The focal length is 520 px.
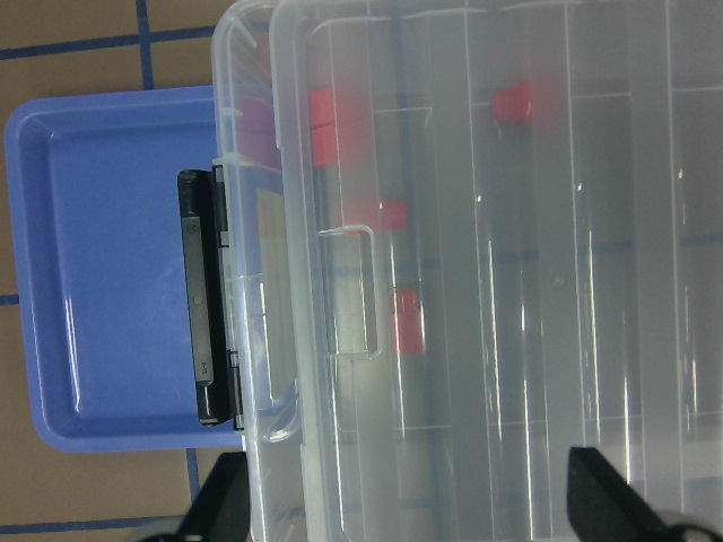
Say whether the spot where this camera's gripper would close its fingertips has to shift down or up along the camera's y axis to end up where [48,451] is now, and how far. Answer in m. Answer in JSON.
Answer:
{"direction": "down", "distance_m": 0.120}

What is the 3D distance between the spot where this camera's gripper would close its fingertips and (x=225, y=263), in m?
0.219

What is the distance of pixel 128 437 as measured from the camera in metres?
0.493

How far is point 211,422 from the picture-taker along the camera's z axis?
1.178ft

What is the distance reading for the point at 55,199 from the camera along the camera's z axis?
502 mm

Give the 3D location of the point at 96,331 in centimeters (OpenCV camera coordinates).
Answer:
(-26.1, 5.7, 51.0)

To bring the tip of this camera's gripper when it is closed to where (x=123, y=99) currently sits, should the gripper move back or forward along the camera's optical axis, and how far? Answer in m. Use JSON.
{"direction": "forward", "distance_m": 0.314}

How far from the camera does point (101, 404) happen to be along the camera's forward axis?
516 millimetres

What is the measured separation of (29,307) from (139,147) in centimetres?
18.0

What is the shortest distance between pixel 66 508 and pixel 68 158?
34.8 cm

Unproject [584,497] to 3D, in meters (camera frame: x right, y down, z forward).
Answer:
(0.057, 0.058, 0.135)

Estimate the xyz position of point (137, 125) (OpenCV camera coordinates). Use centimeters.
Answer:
(-21.4, -13.9, 49.3)

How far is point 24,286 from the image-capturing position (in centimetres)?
48.3

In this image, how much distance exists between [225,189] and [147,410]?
0.290 m

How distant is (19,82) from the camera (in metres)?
0.498

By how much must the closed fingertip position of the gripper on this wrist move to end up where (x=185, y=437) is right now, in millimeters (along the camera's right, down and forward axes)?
(-180, 97, 331)

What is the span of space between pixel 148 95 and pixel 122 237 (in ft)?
0.444

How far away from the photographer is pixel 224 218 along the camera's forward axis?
0.339 m

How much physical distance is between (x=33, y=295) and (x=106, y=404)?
0.411 feet

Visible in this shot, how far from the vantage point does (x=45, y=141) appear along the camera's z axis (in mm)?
495

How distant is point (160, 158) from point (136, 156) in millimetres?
24

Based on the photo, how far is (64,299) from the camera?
50.8 centimetres
